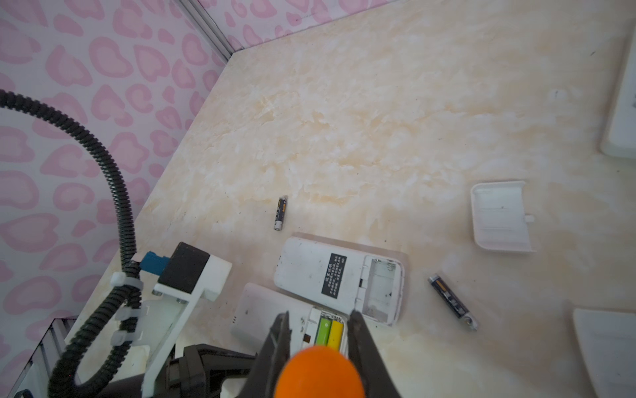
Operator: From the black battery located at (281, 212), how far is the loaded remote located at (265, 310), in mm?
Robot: 109 mm
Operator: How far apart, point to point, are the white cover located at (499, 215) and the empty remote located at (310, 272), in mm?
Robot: 174 mm
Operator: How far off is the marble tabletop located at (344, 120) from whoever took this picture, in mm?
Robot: 317 mm
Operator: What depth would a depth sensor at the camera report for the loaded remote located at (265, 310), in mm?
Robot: 240 mm
